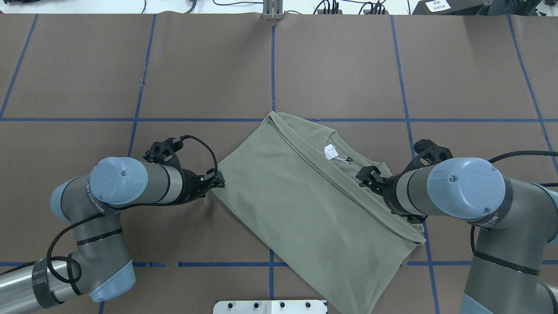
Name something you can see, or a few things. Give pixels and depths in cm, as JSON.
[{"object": "black labelled box", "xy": [433, 7], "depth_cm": 110.0}, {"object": "aluminium frame post", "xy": [272, 9], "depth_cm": 99.1}]
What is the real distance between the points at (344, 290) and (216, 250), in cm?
32.7
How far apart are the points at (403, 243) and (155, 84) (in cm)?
83.7
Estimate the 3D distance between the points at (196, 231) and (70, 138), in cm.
45.9
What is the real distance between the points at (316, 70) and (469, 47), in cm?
51.2
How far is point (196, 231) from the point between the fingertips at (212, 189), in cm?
11.6
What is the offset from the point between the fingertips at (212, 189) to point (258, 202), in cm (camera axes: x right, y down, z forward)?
11.9, 3.6, 0.3
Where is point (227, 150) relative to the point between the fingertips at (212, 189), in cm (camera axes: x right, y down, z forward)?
2.5, -10.1, 7.1
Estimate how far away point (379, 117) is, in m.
0.902
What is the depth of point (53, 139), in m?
0.867
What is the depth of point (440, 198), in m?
0.394
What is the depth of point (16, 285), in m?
0.477
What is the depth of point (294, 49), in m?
0.986
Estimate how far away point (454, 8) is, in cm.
111.1
